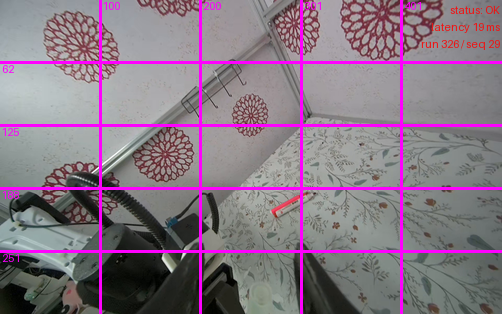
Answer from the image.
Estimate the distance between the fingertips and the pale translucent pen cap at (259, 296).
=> The pale translucent pen cap at (259, 296) is 38.3 centimeters away.
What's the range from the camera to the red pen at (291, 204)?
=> It's 49.8 centimeters away.
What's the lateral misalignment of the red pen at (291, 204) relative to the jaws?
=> Best guess: 12.5 centimeters right.
